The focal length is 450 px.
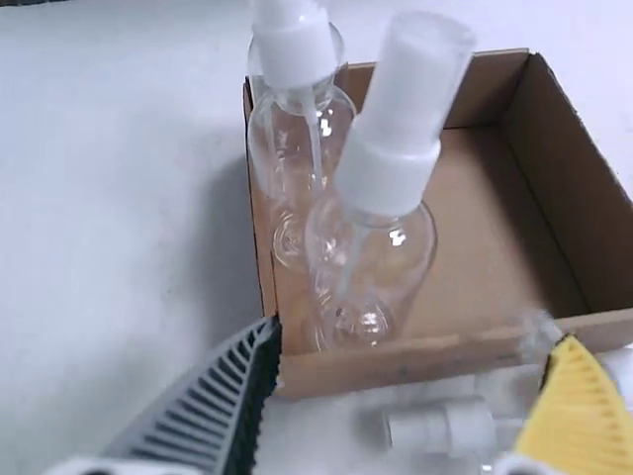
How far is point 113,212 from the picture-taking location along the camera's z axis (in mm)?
234

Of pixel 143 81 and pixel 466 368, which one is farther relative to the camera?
pixel 143 81

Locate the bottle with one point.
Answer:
(370, 247)

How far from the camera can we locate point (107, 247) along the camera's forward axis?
0.223 metres

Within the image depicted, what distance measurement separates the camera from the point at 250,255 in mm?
227

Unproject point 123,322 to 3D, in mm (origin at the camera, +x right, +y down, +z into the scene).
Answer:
(-90, 38, 206)

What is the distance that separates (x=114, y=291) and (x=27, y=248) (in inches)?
2.01

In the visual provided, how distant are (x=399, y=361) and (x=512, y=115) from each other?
0.168 meters

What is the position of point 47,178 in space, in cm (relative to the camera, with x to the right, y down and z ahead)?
(-14.6, -3.2, 24.1)

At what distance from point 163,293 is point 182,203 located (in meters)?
0.052

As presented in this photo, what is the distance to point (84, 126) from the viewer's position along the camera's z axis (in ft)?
0.855

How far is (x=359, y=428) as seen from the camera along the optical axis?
0.620ft

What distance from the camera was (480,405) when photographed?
186 mm

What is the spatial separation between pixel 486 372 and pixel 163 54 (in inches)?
10.61

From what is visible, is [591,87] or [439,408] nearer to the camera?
[439,408]

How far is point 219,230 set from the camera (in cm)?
23.4

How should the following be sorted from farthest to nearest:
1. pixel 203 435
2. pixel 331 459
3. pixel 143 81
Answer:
pixel 143 81 → pixel 331 459 → pixel 203 435

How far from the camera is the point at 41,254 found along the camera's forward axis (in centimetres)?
21.9
